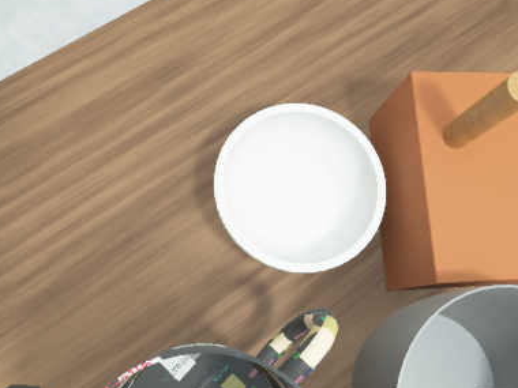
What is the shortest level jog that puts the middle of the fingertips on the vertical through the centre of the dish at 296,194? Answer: 10.4 cm.
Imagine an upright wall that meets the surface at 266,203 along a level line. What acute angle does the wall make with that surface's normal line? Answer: 0°.
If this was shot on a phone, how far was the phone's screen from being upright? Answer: 73°.
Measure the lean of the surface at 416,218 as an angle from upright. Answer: 0°.
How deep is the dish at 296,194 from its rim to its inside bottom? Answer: 2.9 cm.
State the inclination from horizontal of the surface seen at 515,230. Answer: 0°.
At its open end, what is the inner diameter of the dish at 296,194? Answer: 8.7 cm.
